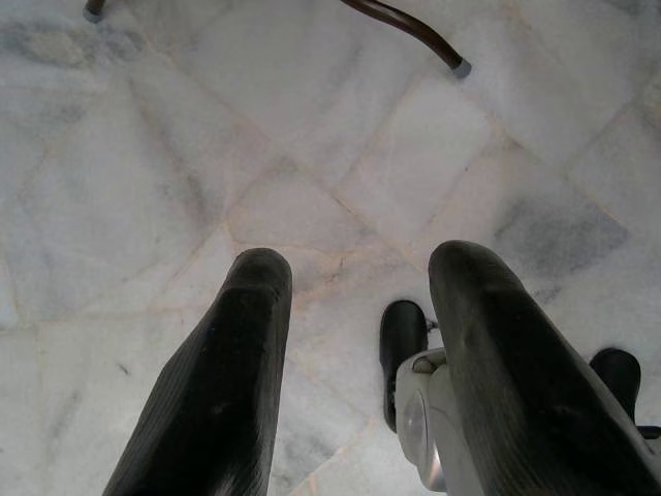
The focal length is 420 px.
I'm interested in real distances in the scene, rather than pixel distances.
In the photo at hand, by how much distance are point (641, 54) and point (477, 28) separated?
10.14 inches

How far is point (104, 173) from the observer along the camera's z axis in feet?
2.283

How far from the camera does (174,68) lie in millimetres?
699

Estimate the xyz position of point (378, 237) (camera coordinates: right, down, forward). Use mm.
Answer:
(66, -17, 657)

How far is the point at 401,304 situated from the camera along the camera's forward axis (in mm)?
641

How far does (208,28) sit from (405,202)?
1.449 feet

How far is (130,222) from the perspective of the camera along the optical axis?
0.687m

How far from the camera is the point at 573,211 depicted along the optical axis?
2.116 ft

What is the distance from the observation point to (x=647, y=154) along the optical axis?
64.5cm

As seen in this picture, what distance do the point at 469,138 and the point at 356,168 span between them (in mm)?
183

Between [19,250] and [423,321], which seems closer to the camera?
[423,321]

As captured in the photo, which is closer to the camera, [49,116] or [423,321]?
[423,321]

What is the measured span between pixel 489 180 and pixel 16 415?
0.853 meters

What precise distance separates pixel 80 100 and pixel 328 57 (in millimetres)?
430

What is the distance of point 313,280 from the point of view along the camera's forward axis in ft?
2.163

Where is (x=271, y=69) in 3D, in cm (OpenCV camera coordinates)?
(-10.7, -29.3, 68.7)

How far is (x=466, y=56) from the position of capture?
26.37 inches

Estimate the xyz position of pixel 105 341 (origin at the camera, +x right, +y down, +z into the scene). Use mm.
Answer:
(-375, 151, 678)

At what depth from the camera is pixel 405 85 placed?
0.671 m

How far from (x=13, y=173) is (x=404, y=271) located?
2.225 feet
